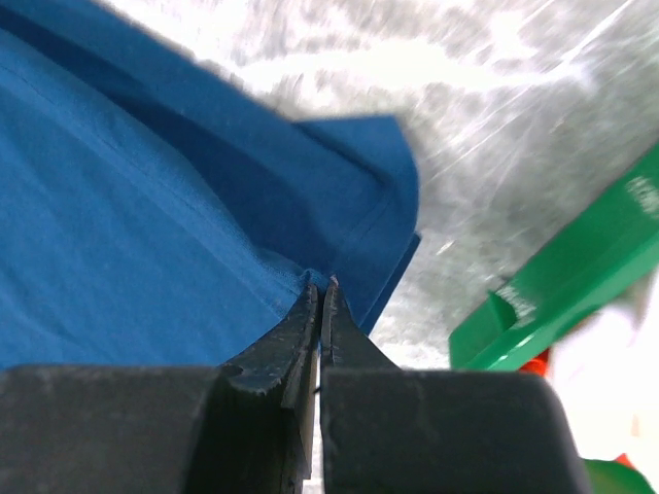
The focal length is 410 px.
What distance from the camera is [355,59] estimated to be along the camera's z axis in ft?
0.594

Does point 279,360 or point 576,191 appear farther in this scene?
point 576,191

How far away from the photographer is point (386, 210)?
0.213 m

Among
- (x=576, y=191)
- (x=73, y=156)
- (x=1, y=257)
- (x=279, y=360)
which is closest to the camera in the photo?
(x=279, y=360)

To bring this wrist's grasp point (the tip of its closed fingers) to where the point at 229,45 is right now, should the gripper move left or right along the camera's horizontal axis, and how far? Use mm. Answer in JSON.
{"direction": "left", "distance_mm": 45}

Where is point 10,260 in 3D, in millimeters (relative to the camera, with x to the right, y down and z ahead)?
(-216, 11, 264)

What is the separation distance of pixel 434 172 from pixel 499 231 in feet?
0.162

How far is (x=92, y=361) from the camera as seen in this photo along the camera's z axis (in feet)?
0.992

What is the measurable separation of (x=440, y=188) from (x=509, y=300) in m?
0.071

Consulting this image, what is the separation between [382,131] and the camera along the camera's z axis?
195 mm

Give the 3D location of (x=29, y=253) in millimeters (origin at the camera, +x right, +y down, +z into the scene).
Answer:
(-200, 6, 259)

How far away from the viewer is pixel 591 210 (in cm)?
19.9

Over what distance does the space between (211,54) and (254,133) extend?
4.0 centimetres

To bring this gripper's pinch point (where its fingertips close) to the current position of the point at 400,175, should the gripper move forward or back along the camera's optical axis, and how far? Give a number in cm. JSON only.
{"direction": "forward", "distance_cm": 5.5}

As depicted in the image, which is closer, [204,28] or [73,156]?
[204,28]

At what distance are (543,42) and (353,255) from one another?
0.422 ft

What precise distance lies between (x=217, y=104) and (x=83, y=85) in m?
0.067

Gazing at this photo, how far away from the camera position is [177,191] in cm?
20.5

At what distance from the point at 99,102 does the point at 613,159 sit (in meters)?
0.251

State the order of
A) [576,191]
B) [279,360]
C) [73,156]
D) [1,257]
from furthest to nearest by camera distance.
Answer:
[1,257]
[73,156]
[576,191]
[279,360]

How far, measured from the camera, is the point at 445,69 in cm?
17.9

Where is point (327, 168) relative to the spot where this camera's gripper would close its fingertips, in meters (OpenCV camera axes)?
(0.000, -0.058, 0.059)

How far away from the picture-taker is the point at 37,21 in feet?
0.620

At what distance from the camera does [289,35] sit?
17.9cm

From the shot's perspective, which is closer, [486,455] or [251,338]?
[486,455]

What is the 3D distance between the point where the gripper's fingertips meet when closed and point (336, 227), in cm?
7.5

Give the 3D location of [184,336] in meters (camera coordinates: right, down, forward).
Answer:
(-0.106, 0.063, 0.279)
